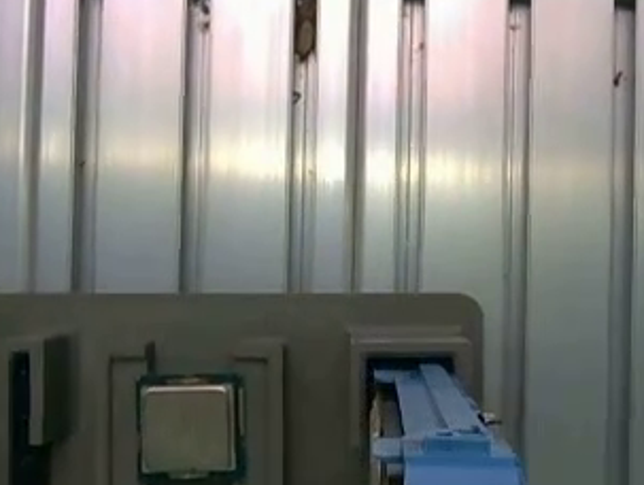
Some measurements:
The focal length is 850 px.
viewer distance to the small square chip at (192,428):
291 mm
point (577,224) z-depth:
308 mm
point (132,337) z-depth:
305 mm
